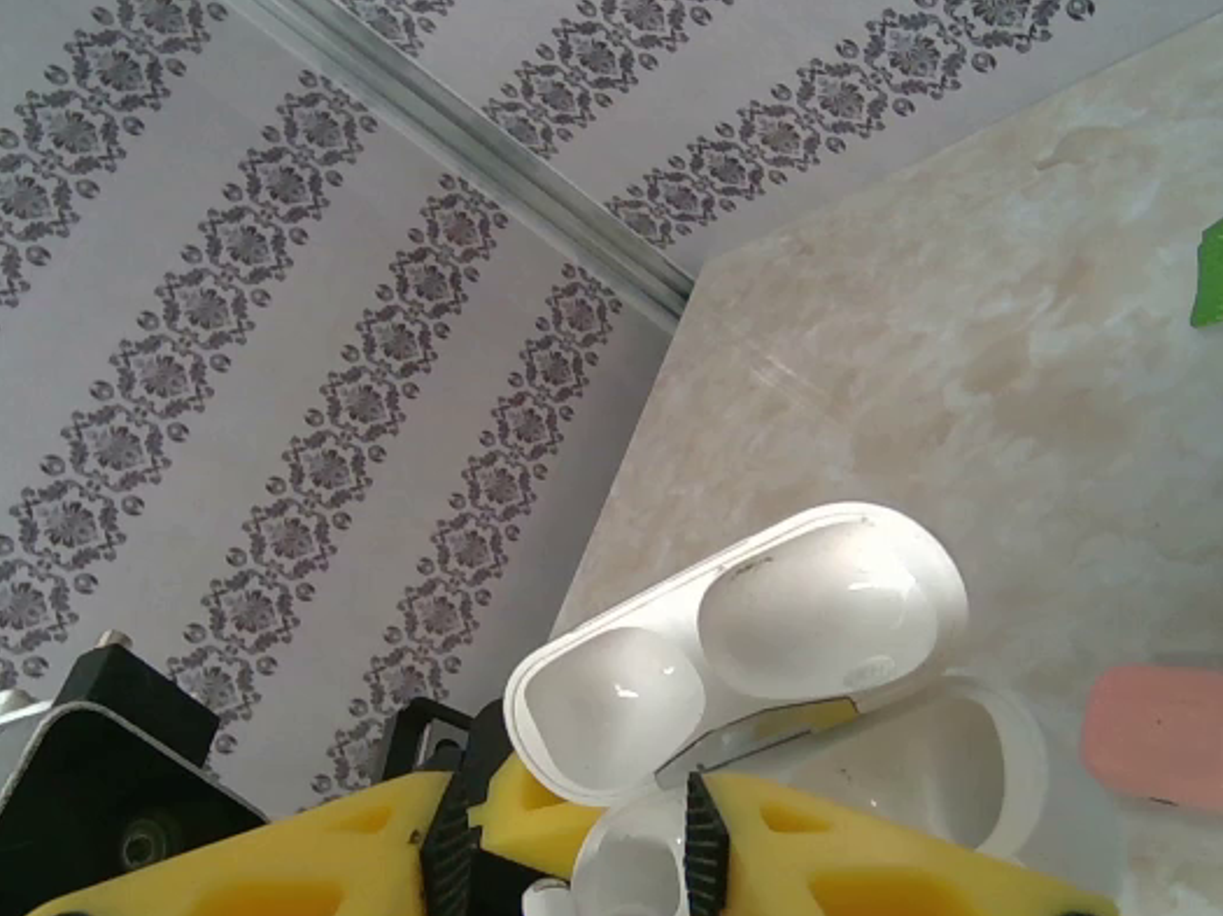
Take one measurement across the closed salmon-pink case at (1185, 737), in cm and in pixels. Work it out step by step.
Actual size: about 4.4 cm
Endpoints: (1178, 805), (1193, 668)
Size in the image = sqrt((1193 - 1178)^2 + (805 - 668)^2) = 138 px
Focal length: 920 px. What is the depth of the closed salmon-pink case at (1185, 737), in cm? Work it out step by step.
Depth = focal length * actual size / size in the image = 920 * 4.4 / 138 = 29.3 cm
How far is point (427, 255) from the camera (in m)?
0.77
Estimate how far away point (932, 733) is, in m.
0.09
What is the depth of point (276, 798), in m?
0.66
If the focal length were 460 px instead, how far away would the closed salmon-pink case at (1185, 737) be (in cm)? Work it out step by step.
Depth = focal length * actual size / size in the image = 460 * 4.4 / 138 = 14.7 cm
